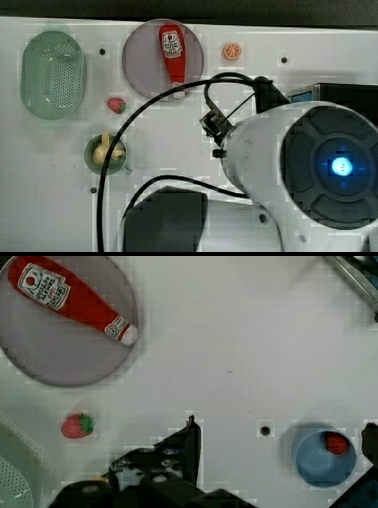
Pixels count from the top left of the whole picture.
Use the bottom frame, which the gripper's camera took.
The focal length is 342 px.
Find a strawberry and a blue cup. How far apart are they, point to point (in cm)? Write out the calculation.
Strawberry: pixel (77, 426), depth ≈ 55.0 cm
Blue cup: pixel (320, 460), depth ≈ 58.5 cm
Offset across the image ≈ 40.6 cm
Depth offset = 58.5 - 55.0 = 3.5 cm
Total distance = √(offset across the image² + depth offset²) = √(40.6² + 3.5²) = 40.8 cm
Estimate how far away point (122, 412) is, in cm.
58.1
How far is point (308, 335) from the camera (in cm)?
60.3
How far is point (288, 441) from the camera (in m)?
0.588
